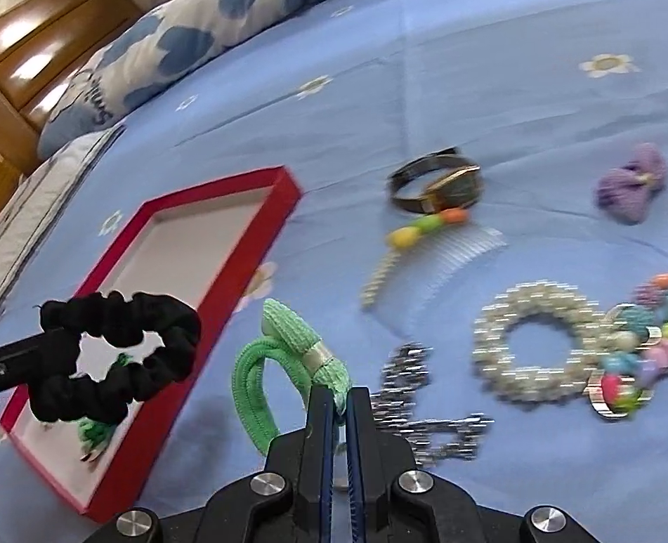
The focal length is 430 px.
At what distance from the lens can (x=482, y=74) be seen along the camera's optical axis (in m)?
0.341

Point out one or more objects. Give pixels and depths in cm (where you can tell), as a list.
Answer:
- green hair tie (286, 367)
- blue flowered bedsheet (606, 15): 32.5 cm
- watch (437, 187): 25.2 cm

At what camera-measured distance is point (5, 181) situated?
944mm

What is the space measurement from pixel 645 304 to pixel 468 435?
0.095m

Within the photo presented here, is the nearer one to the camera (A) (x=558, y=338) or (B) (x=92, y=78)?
(A) (x=558, y=338)

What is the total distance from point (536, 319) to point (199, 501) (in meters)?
0.189

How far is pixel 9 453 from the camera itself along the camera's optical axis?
29.9 cm

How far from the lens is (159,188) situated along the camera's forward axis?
1.677 feet

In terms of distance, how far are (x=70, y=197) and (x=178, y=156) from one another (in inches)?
14.76

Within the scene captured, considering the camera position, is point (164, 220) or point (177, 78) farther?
point (177, 78)

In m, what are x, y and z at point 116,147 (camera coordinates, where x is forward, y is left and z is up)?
(0.802, 0.456, 0.263)

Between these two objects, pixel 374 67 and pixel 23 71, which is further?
pixel 23 71

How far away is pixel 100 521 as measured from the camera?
185 millimetres

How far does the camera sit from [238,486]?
75 millimetres

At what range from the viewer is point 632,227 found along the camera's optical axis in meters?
0.185

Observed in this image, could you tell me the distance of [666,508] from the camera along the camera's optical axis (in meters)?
0.101

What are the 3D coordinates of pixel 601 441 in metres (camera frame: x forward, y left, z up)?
(0.132, -0.101, -0.063)

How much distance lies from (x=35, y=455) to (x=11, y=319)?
34.8 centimetres
